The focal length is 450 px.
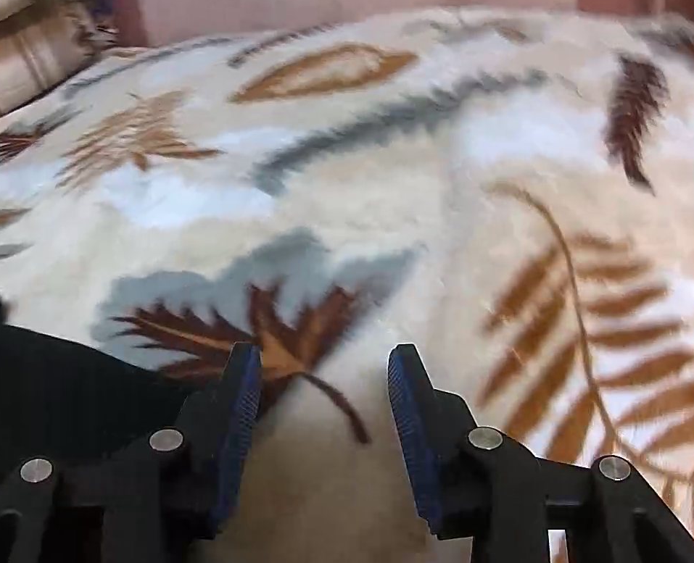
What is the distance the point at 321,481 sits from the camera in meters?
0.13

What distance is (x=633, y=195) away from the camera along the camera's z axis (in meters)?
0.20

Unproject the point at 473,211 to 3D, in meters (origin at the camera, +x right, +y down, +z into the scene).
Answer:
(0.053, -0.028, 0.179)

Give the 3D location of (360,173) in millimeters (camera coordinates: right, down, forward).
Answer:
(8, -60, 246)

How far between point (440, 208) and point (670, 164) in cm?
16.3

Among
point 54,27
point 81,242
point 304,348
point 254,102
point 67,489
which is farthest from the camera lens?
point 54,27

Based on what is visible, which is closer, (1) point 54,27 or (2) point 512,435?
(2) point 512,435

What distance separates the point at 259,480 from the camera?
13.5cm

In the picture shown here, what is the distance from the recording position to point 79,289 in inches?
7.96

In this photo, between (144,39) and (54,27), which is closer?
(54,27)

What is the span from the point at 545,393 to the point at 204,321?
13.8 cm

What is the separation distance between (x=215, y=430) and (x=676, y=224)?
231mm

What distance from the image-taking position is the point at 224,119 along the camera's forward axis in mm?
313

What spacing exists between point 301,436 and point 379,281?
0.07m

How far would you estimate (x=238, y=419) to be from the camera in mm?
90

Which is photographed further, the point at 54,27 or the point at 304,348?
the point at 54,27

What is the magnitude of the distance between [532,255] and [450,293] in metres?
0.03

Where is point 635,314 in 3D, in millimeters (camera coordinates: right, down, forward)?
(118, 16, 155)

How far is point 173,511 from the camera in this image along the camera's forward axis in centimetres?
6.4

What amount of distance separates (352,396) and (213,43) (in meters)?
0.51

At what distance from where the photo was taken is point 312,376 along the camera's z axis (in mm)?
164

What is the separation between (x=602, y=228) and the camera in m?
0.18

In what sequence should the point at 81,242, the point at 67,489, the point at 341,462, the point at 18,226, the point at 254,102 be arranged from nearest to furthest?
the point at 67,489, the point at 341,462, the point at 81,242, the point at 18,226, the point at 254,102
